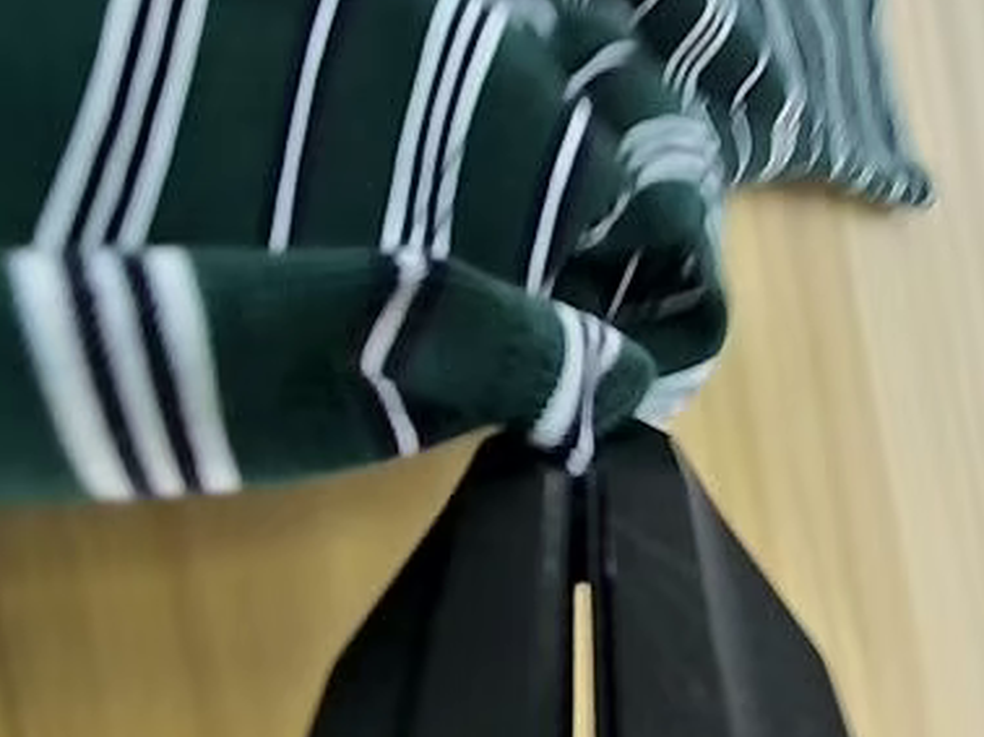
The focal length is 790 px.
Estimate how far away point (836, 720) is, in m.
0.06
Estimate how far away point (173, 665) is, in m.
0.10
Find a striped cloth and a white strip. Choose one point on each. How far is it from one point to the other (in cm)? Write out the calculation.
Striped cloth: at (188, 95), depth: about 8.9 cm
White strip: at (42, 300), depth: about 7.1 cm
Gap across the image: about 2.6 cm
Depth gap = 8.9 - 7.1 = 1.8 cm
Distance = sqrt(gap across the image^2 + depth gap^2) = sqrt(2.6^2 + 1.8^2) = 3.2 cm
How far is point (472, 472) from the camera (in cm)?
8.1
